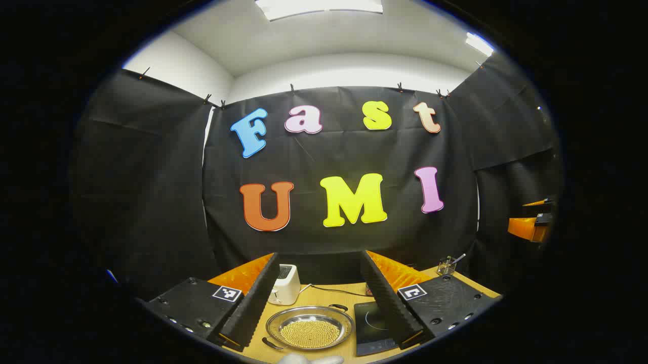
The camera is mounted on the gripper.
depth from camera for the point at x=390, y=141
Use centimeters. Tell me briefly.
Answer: About 85.2 centimeters from the camera.
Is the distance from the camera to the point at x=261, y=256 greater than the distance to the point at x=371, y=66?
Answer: no
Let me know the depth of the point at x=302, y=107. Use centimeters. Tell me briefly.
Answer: Roughly 87.5 centimeters.
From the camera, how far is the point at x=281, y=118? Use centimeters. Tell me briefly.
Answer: Roughly 87.0 centimeters.
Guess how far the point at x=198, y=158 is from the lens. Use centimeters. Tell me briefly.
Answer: Looks like 77.8 centimeters.
